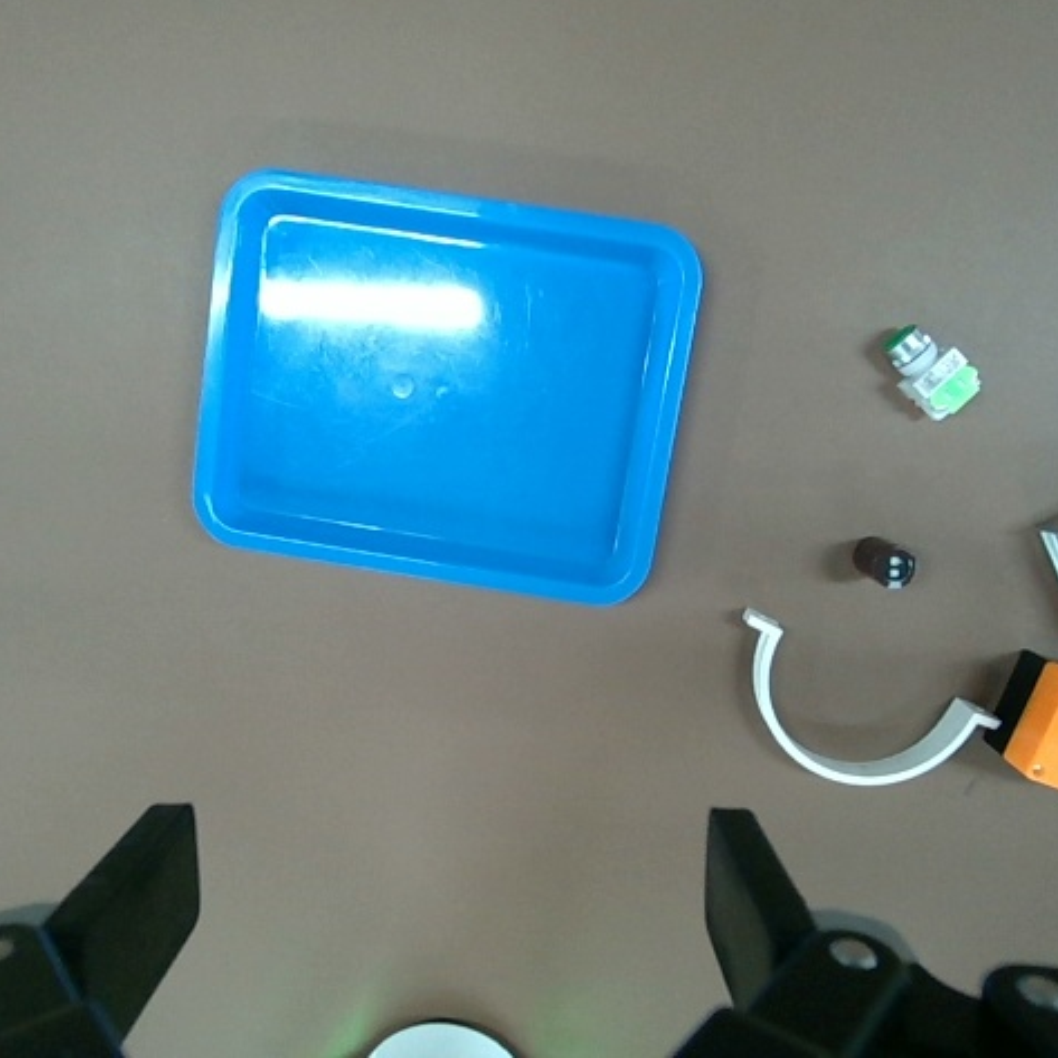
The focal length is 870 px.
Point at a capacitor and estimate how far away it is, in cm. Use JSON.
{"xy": [889, 564], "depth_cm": 58.4}
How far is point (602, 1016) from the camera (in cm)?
69.4
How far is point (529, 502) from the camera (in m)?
0.632
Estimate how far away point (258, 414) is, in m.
0.632
